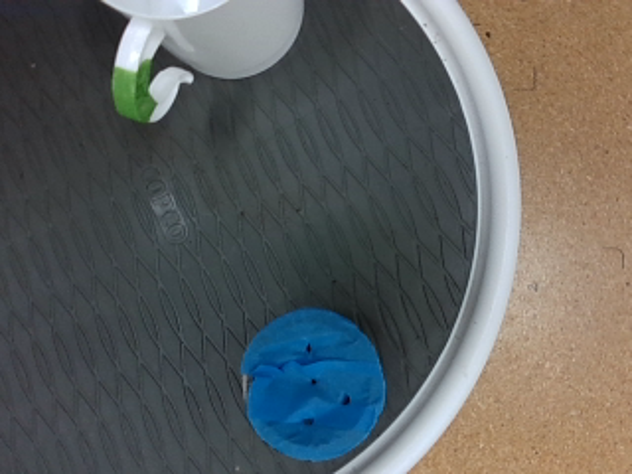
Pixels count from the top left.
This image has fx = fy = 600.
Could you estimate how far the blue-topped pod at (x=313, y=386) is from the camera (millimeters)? I'd say 222 millimeters.
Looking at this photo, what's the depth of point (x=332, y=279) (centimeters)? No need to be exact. It's 26 centimeters away.
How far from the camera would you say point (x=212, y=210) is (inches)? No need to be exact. The depth is 10 inches.
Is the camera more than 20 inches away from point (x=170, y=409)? nope
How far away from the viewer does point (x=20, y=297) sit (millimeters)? Around 267 millimeters.
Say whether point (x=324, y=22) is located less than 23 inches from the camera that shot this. yep
